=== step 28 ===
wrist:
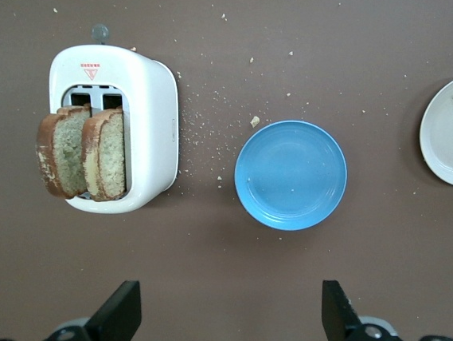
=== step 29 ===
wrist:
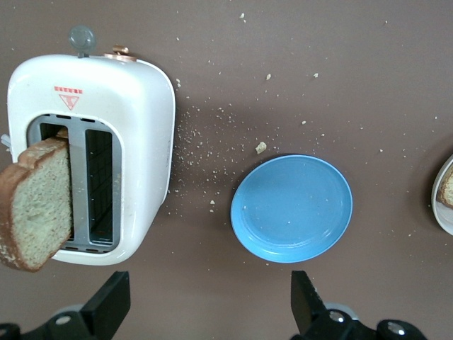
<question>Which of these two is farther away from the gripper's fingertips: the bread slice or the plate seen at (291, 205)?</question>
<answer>the plate</answer>
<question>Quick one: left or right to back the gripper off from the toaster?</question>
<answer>right</answer>
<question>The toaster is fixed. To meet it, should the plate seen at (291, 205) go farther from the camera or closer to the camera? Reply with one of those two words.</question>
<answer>closer</answer>
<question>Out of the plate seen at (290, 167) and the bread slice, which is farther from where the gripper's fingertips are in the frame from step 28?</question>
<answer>the plate</answer>
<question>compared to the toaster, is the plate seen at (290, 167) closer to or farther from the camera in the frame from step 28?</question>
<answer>farther</answer>
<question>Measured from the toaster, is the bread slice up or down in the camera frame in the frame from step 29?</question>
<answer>down</answer>
